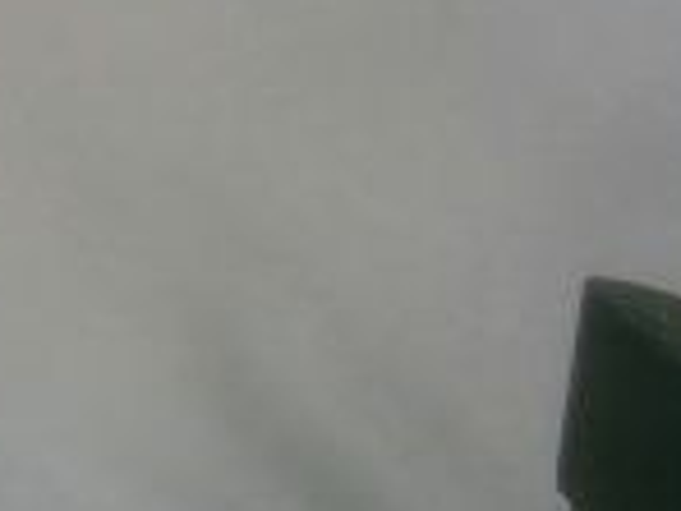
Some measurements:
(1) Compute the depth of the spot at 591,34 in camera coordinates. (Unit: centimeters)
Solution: Somewhere near 18.9cm.
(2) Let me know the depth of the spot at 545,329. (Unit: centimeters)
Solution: Depth: 17.3cm.
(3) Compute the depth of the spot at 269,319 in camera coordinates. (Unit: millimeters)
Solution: Depth: 169mm.
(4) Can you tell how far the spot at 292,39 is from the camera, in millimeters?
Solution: I'd say 184mm.
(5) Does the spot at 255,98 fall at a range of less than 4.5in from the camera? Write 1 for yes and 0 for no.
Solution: 0
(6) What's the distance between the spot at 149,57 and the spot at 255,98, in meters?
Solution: Approximately 0.021m.
